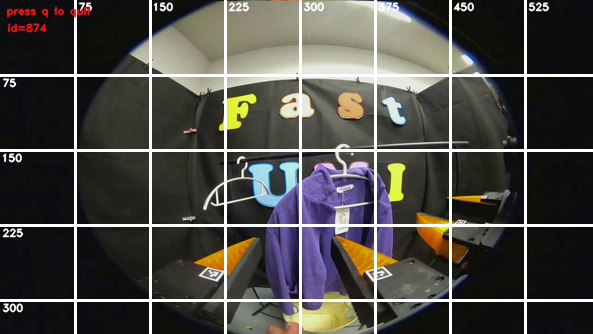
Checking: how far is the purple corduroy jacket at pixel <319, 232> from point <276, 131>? 75.2 cm
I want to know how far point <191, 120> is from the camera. 89.2 cm
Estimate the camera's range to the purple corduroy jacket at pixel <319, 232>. 39.9 cm
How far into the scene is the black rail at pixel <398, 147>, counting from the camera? 32.8 cm
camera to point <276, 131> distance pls 92.8 cm
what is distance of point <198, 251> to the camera 80.8 cm
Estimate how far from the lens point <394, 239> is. 85.8 cm
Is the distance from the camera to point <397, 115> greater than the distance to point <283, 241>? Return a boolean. True
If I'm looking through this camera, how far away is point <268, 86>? 94.6 cm
